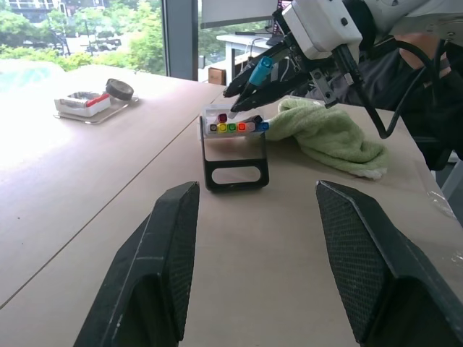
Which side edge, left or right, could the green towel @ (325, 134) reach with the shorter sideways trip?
right
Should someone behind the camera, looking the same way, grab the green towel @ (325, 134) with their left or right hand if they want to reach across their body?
left
